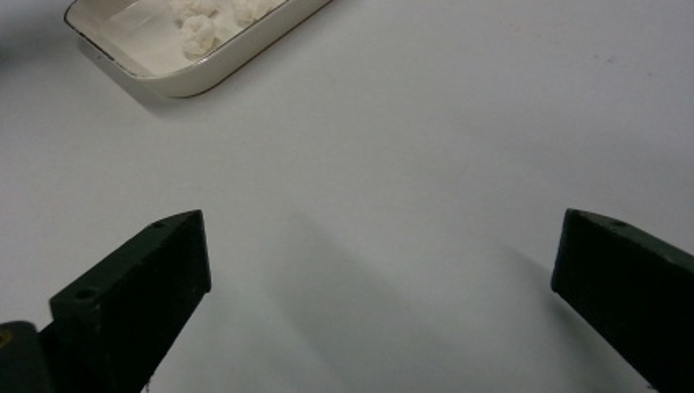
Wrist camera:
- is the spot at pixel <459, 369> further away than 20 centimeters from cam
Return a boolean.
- false
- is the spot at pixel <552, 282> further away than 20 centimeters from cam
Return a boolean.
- false
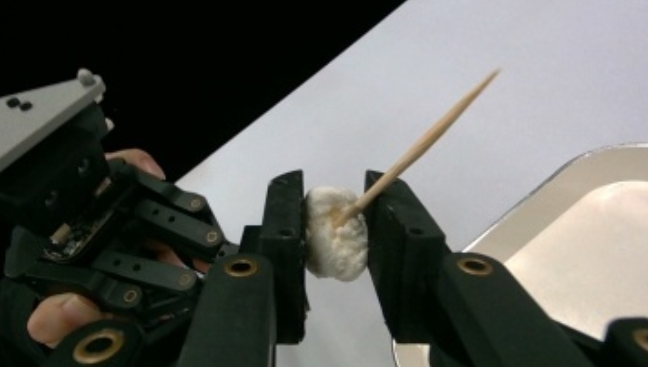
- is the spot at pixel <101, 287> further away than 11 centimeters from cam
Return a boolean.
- true
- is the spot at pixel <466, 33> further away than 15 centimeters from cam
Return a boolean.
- true
